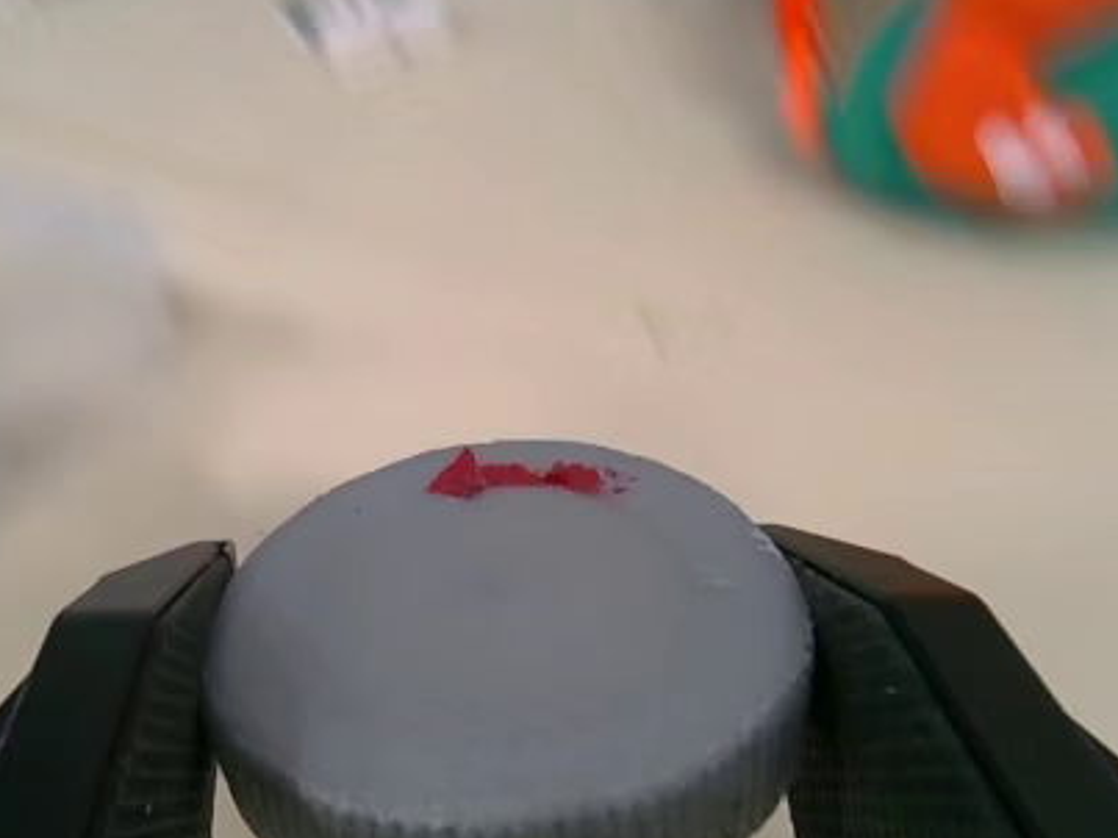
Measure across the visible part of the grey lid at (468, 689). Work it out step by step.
Real size ≈ 4.5 cm
Endpoints: (212, 728), (812, 638)
Size in the image = √((812 - 212)² + (728 - 638)²) = 607 px
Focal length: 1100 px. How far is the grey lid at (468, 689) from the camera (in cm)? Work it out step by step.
Distance = focal length × real size / size in the image = 1100 × 4.5 / 607 = 8.2 cm
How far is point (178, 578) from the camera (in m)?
0.086
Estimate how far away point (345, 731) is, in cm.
7.6
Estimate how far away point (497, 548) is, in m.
0.091
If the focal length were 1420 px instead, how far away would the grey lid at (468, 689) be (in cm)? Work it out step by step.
Distance = focal length × real size / size in the image = 1420 × 4.5 / 607 = 10.5 cm
